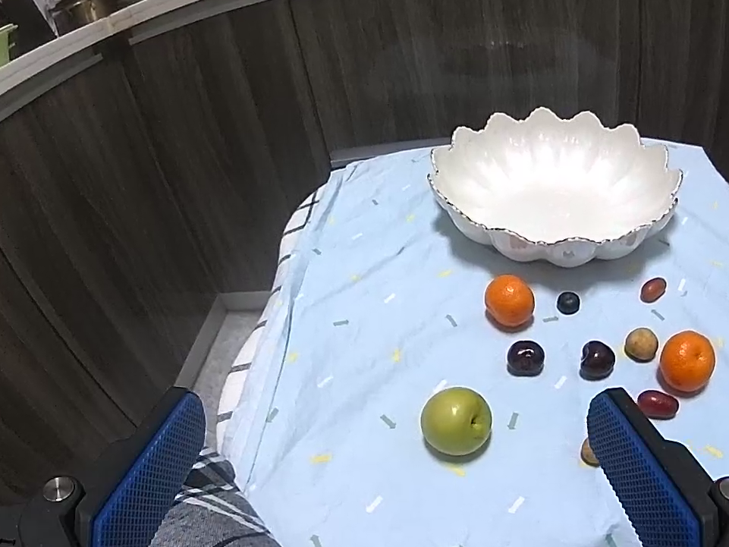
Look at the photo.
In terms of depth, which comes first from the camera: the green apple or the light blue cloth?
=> The green apple.
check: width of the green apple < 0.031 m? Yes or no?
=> No.
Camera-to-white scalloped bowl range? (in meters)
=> 0.526 m.
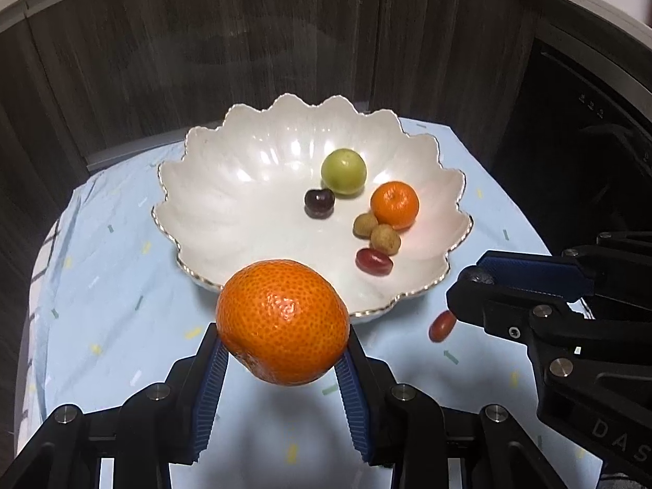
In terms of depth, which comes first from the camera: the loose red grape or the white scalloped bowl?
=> The loose red grape.
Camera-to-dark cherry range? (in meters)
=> 0.306 m.
